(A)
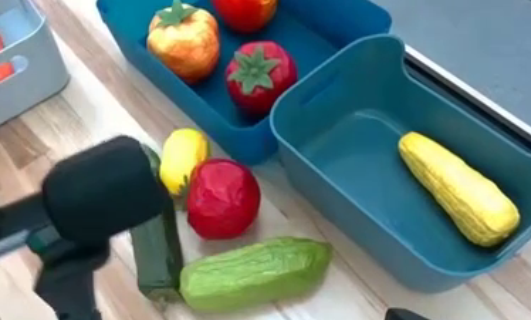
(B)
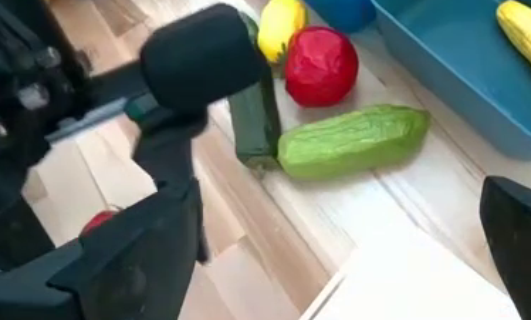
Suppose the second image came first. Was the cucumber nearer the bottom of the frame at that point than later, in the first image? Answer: no
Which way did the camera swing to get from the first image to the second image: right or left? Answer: left
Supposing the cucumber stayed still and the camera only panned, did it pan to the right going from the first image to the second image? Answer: no
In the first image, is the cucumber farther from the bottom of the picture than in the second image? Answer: no
